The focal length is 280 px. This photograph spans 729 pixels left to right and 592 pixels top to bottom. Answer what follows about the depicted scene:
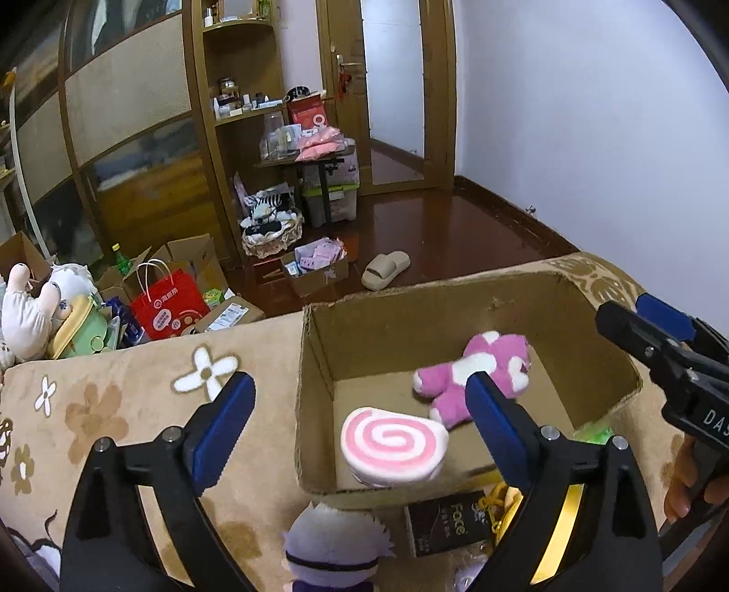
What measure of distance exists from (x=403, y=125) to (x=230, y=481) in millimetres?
2020

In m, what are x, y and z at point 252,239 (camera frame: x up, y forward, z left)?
(0.238, 1.071, 0.439)

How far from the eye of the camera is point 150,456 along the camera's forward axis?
52mm

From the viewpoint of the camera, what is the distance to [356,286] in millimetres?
1114

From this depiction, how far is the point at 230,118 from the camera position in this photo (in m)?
0.84

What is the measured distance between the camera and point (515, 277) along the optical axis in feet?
0.74

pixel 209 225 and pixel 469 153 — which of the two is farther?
pixel 469 153

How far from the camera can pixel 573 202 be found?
103.7 cm

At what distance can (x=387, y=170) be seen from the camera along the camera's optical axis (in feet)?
6.08

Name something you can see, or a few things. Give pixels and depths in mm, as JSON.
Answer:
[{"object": "box", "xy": [410, 301], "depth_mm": 228}]

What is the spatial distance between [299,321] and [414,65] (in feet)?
6.25

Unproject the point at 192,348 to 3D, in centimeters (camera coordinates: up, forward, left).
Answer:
(-6.8, 32.8, 22.6)

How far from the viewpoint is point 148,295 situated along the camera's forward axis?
66.9cm

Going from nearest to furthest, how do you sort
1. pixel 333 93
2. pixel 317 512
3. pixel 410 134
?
pixel 317 512 < pixel 333 93 < pixel 410 134

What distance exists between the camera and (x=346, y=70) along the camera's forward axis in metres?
1.28

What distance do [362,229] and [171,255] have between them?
3.264ft

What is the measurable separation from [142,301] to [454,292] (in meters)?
0.87

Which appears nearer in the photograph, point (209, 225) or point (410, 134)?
point (209, 225)
